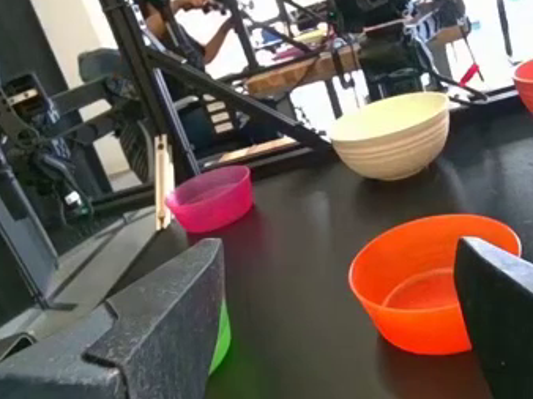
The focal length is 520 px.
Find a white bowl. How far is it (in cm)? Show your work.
Location: (388, 139)
Opposite edges: (341, 156), (448, 120)
Size in pixels = √((448 − 341)² + (156 − 120)²) = 113 px
Real size ≈ 13.2 cm
Depth = focal length × real size / size in pixels = 520 × 13.2 / 113 = 60.7 cm
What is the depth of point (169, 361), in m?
0.074
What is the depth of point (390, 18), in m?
0.661
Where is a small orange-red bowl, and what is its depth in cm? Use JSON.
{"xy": [402, 267], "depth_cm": 43.0}
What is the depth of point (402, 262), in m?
0.430
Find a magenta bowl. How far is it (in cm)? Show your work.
Location: (208, 202)
Opposite edges: (175, 214), (250, 186)
Size in pixels = √((250 − 175)² + (214 − 186)²) = 80 px
Real size ≈ 10.8 cm
Depth = focal length × real size / size in pixels = 520 × 10.8 / 80 = 70.2 cm
